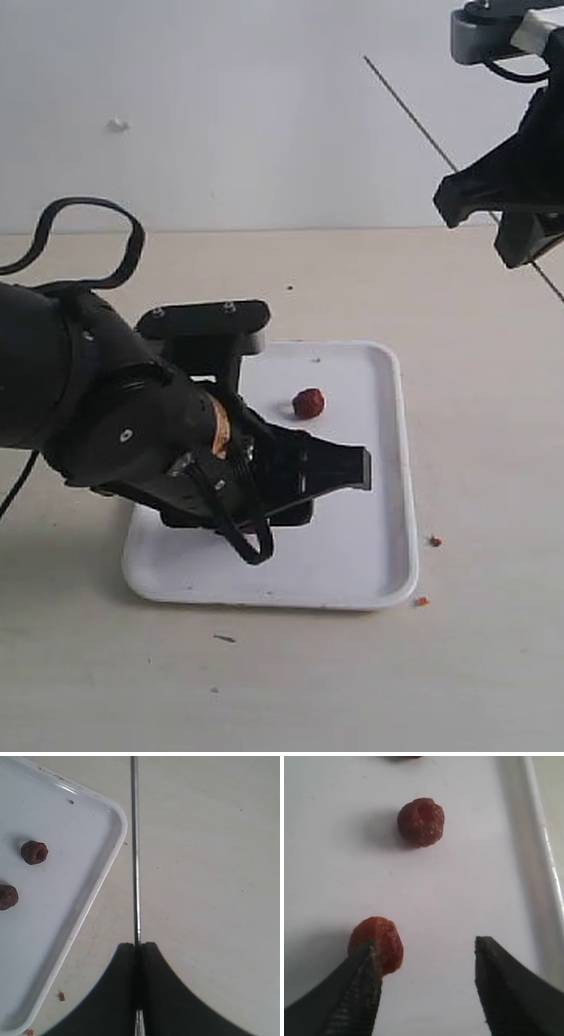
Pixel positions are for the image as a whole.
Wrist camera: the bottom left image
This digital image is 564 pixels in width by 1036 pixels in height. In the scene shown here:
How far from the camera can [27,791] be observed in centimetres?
30.2

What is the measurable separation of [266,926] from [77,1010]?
26.9 centimetres

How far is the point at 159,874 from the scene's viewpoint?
30.2 centimetres

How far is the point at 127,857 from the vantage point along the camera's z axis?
30.3 centimetres

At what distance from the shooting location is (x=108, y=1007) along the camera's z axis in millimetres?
74

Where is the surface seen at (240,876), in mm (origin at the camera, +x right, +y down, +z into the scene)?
(104, -20, 302)

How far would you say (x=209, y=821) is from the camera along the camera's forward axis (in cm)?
30.5

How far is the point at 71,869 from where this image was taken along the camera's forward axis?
0.983ft

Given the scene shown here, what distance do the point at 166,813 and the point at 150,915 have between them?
11.0cm

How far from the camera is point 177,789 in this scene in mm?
306

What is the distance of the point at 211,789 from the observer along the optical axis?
0.306 meters

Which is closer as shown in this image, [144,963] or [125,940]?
[144,963]

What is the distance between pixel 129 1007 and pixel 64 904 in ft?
0.777

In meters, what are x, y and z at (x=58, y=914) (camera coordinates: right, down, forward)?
(-0.085, 0.019, 0.298)

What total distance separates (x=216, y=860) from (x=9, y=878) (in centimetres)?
21.7

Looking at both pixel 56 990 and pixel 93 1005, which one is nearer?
pixel 93 1005

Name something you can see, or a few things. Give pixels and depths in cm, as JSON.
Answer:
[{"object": "thin metal skewer", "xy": [135, 850], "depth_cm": 30.3}, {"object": "tray", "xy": [64, 832], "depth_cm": 30.1}]

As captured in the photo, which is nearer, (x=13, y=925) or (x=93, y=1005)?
(x=93, y=1005)
